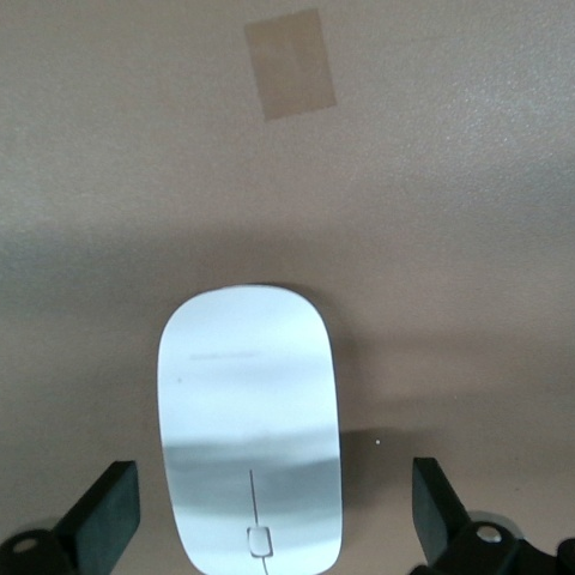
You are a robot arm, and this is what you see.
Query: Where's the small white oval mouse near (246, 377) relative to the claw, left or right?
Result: Left.
